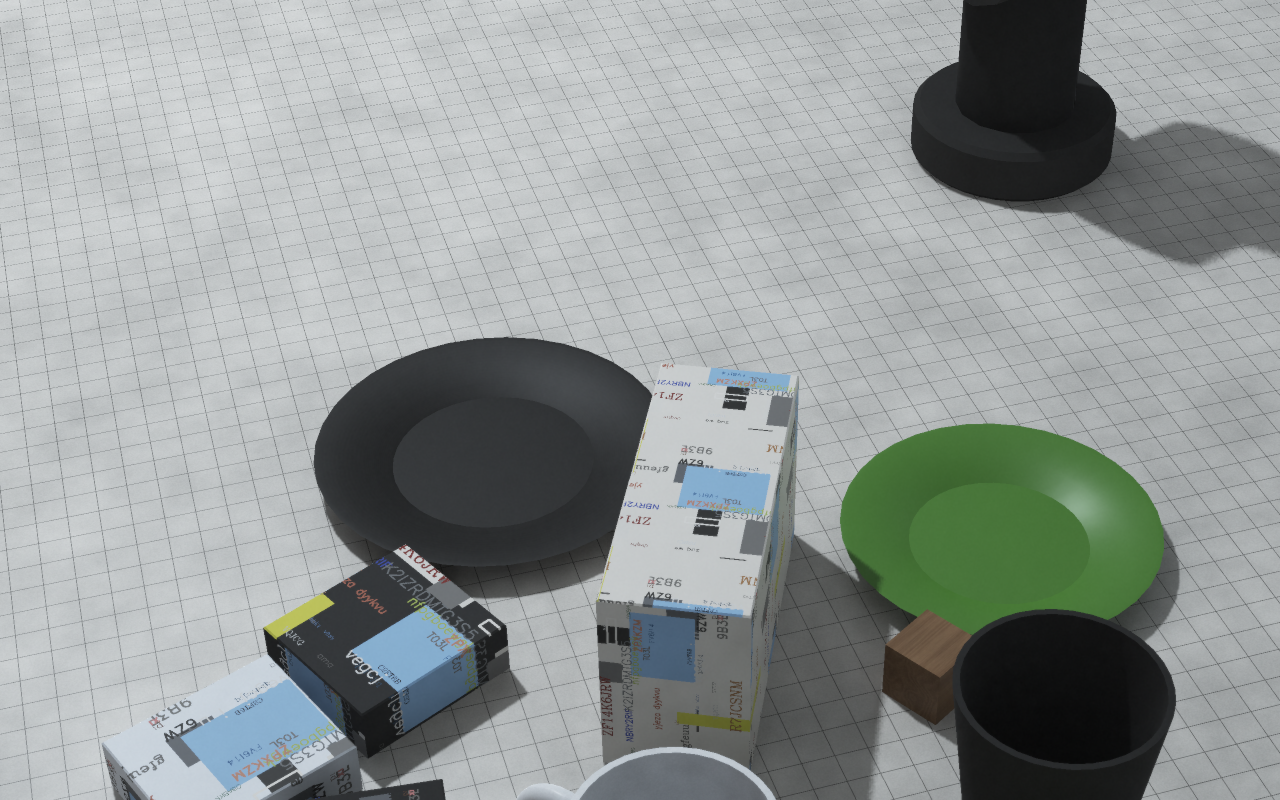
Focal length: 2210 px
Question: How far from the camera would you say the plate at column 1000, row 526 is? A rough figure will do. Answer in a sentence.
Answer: From where the picture was taken, the plate at column 1000, row 526 is about 112 centimetres away.

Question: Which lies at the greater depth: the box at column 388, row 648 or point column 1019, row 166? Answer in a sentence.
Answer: Of the box at column 388, row 648 and point column 1019, row 166, the one sitting further away is point column 1019, row 166.

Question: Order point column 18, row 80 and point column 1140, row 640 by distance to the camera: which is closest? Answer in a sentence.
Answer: In the depth comparison of point column 18, row 80 and point column 1140, row 640, the closer one is point column 1140, row 640.

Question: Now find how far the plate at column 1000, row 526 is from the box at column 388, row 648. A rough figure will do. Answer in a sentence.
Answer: The straight-line distance between the box at column 388, row 648 and the plate at column 1000, row 526 is 32 centimetres.

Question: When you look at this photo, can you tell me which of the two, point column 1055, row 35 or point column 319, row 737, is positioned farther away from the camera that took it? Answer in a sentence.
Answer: For point column 1055, row 35 versus point column 319, row 737, the deeper object is point column 1055, row 35.

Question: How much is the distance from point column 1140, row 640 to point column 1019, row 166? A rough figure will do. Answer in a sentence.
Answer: The estimated distance from point column 1019, row 166 to point column 1140, row 640 is 49 centimetres.

